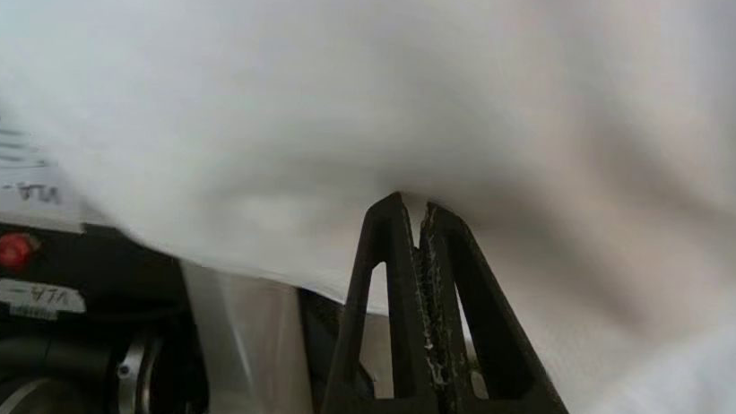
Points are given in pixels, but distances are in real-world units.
| range the point at (x=116, y=388) to the point at (x=283, y=340) | 7.2 inches |
| distance between the point at (x=165, y=380) and the point at (x=238, y=355) | 5.0 inches |
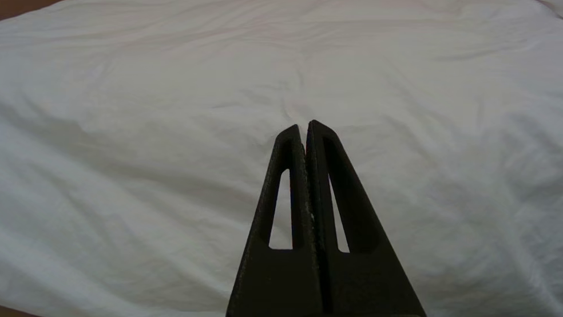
| range the point at (x=395, y=147) to the point at (x=72, y=257) | 17.3 inches |
| distance between the point at (x=231, y=13) and the point at (x=422, y=243) | 22.1 inches |
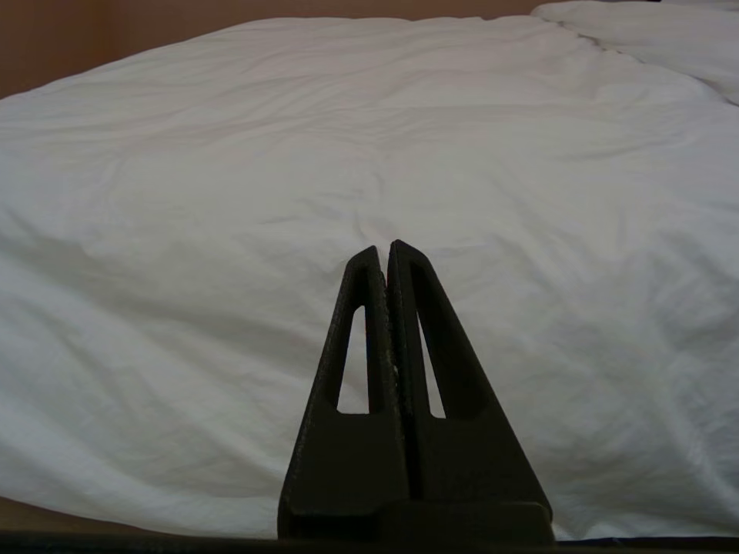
| range the point at (x=199, y=150) to the point at (x=324, y=114) | 7.2 inches |
| distance between the point at (x=689, y=339) and the point at (x=623, y=34) | 37.4 inches |
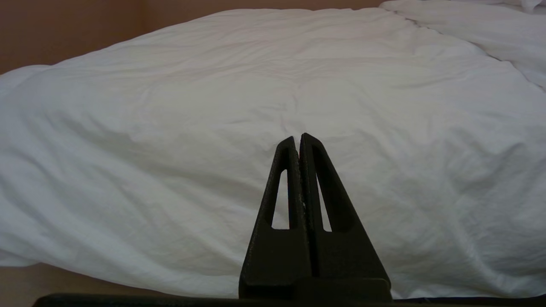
| range the point at (x=155, y=85) to the point at (x=211, y=184) | 9.6 inches |
| distance between the point at (x=151, y=259) and the point at (x=476, y=289) | 22.0 inches |
